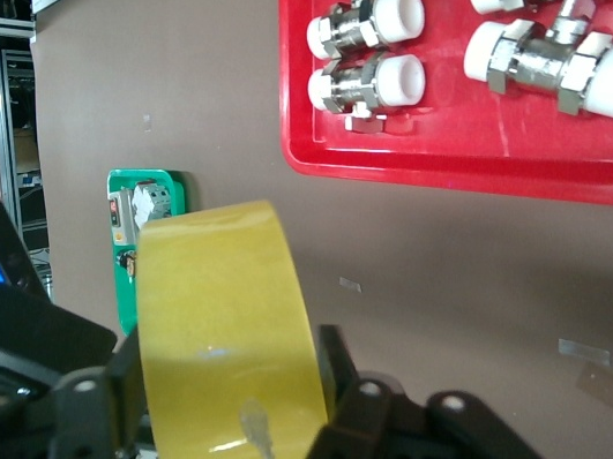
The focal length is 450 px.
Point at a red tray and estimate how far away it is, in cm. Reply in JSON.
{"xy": [469, 138], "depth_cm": 35.6}
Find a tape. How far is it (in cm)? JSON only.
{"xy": [233, 386], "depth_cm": 12.8}
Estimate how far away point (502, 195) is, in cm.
34.7
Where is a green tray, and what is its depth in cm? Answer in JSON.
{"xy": [120, 177], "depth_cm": 82.5}
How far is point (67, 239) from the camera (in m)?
1.201
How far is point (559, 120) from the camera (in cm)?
30.7
